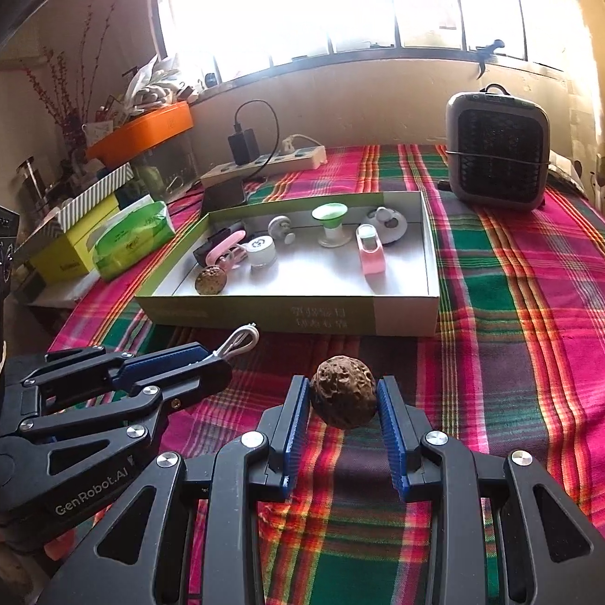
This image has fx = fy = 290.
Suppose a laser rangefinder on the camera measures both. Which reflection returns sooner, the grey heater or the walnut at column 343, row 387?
The walnut.
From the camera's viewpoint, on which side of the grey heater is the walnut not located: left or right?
Right.
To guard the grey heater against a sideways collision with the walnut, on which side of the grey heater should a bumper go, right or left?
Left.
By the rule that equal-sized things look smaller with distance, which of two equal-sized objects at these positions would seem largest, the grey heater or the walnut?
The walnut.
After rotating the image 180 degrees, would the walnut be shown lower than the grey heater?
No.
